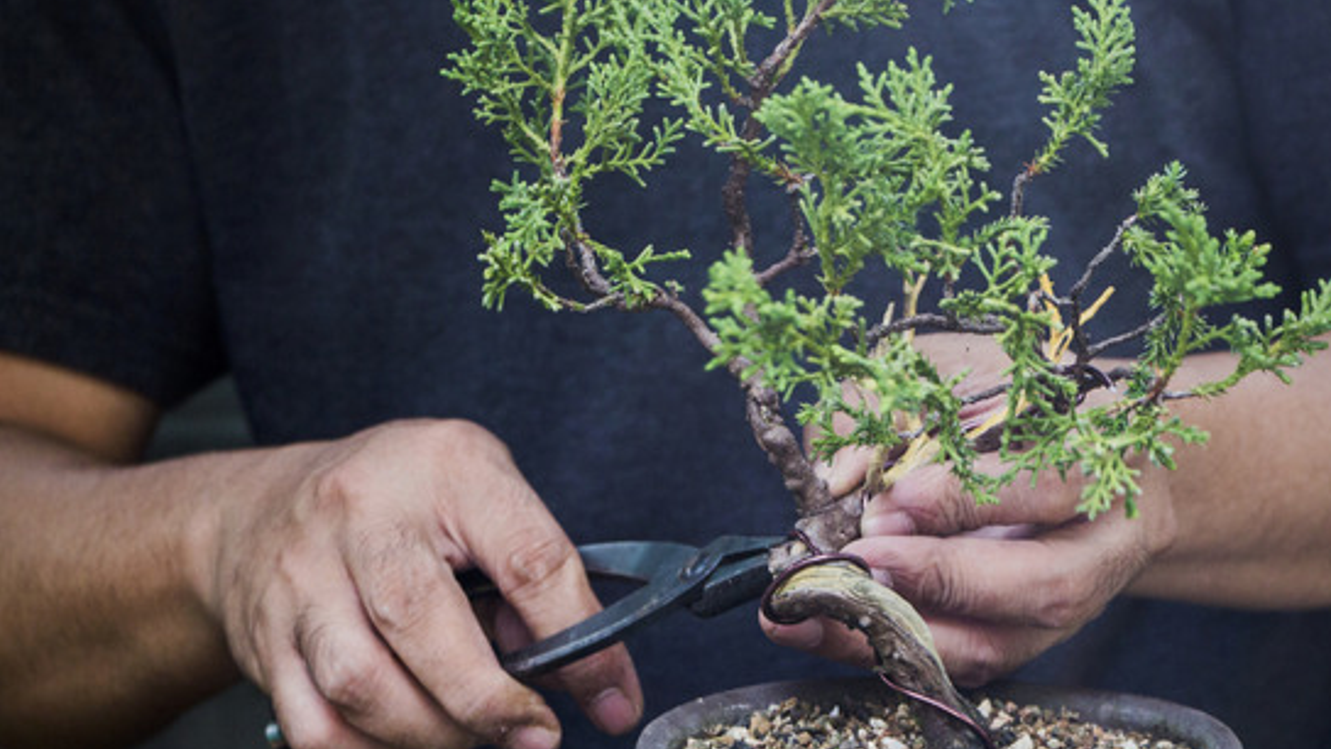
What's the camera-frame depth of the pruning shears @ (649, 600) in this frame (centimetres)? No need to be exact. 87 cm.
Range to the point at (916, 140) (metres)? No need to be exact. 0.79 m.
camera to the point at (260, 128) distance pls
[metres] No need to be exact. 1.21 m.
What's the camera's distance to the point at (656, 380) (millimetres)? 1180 mm.
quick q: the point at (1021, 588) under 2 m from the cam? Yes.
